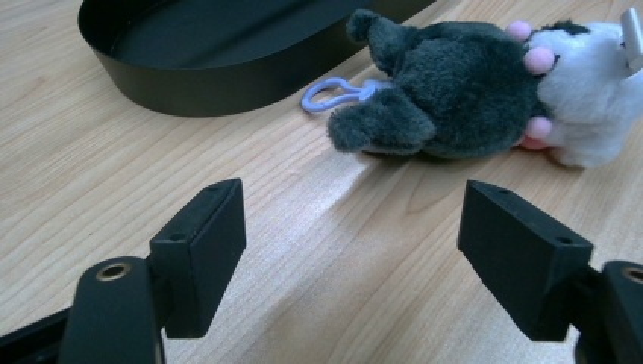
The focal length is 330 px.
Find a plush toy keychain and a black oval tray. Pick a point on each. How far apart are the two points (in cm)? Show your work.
Plush toy keychain: at (490, 88), depth ≈ 12.6 cm
Black oval tray: at (202, 56), depth ≈ 20.7 cm
Offset in the image plane ≈ 14.6 cm
Depth offset = 20.7 - 12.6 = 8.1 cm
Straight-line distance = √(offset in the image plane² + depth offset²) = √(14.6² + 8.1²) = 16.7 cm
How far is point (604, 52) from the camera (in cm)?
12.0
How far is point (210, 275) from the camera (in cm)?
7.4
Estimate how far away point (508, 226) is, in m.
0.075
